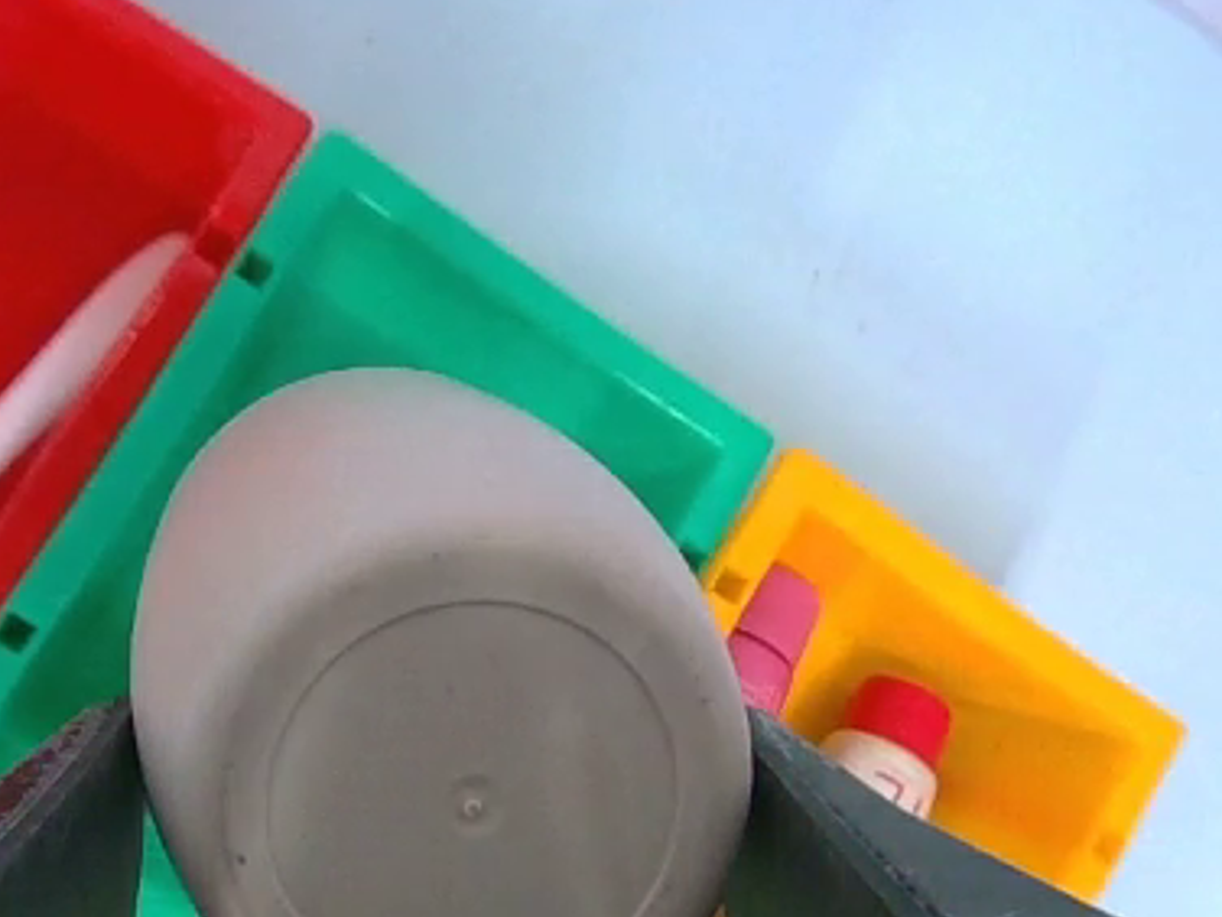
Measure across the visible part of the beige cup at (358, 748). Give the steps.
Actual span ≈ 5.7 cm
Edges: (166, 845), (698, 579)
Span in the image = √((698 − 166)² + (845 − 579)²) = 595 px
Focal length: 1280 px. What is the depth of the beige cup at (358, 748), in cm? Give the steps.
Distance = focal length × actual span / span in the image = 1280 × 5.7 / 595 = 12.3 cm
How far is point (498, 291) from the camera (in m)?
0.275
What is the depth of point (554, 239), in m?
0.356
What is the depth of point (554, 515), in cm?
11.5
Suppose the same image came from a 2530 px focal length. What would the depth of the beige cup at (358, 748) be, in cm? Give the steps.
Distance = focal length × actual span / span in the image = 2530 × 5.7 / 595 = 24.2 cm
